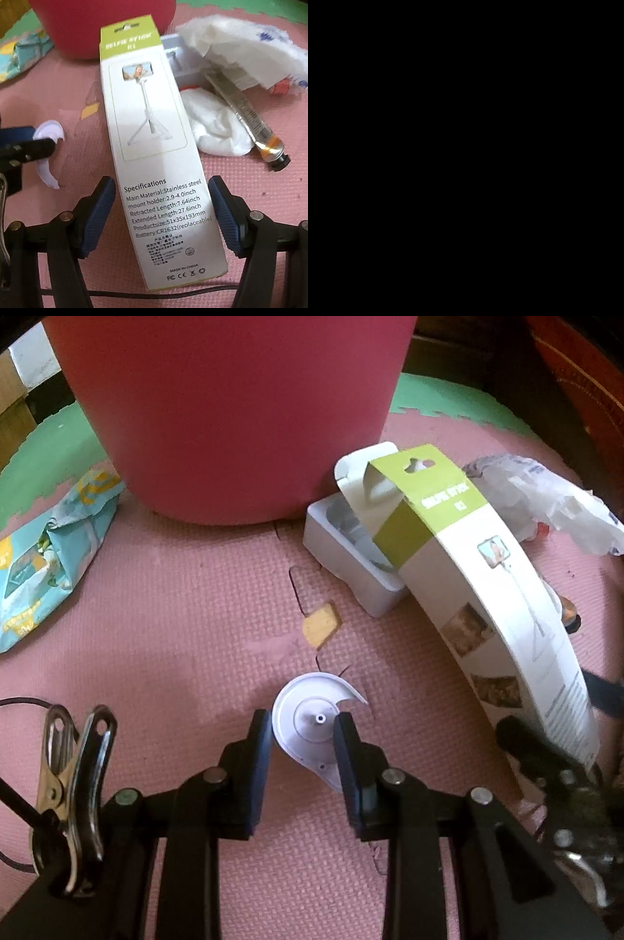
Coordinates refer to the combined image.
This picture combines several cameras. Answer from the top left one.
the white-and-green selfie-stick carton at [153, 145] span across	4.9 centimetres
